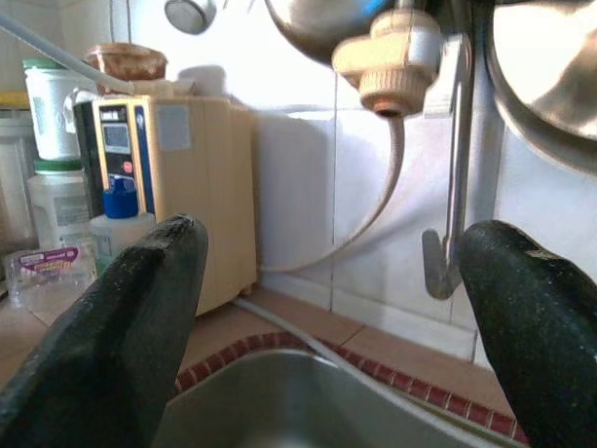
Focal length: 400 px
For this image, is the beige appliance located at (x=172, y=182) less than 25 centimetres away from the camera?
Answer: no
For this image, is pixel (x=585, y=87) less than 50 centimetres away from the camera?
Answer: yes
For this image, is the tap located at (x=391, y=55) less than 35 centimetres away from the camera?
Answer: yes
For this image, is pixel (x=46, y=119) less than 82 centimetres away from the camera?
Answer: yes
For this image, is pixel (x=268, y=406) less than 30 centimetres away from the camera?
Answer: no
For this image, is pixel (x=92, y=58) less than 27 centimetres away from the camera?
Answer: no
